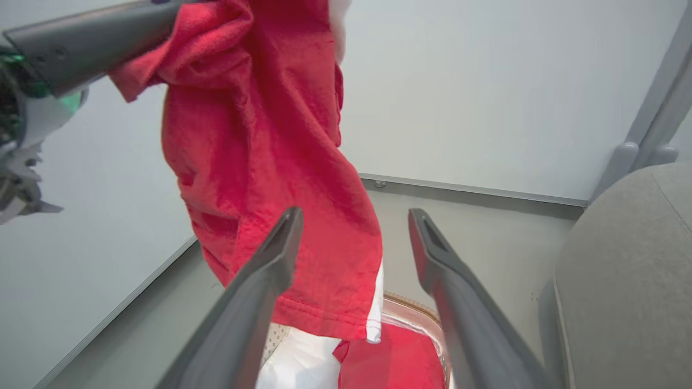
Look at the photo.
the basket depth estimate (mm): 409
